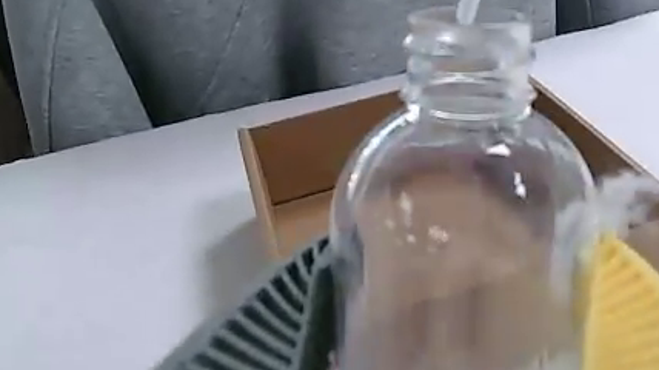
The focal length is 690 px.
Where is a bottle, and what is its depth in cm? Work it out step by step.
Pixel: (464, 198)
Opposite edges: (331, 238), (578, 238)
Size in pixels = 578 - 331 = 247 px
Actual size ≈ 4.0 cm
Depth = focal length × actual size / size in pixels = 690 × 4.0 / 247 = 11.2 cm
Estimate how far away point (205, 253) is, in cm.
35.1
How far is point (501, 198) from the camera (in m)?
0.103
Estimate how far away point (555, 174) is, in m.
0.107
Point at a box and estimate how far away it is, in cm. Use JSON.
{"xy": [296, 156], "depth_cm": 37.1}
